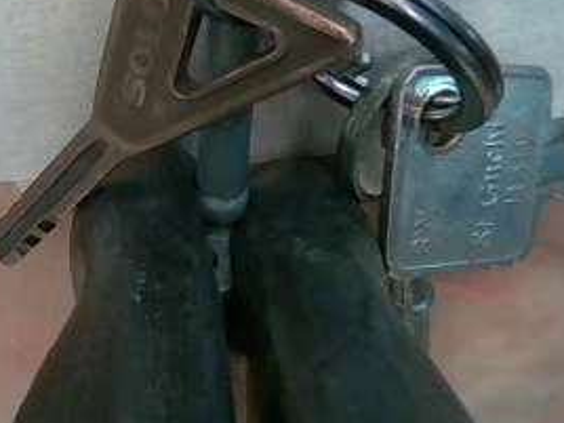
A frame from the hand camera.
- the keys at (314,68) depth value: 79 millimetres
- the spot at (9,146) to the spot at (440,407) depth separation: 43 millimetres
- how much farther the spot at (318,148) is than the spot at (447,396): 35 millimetres
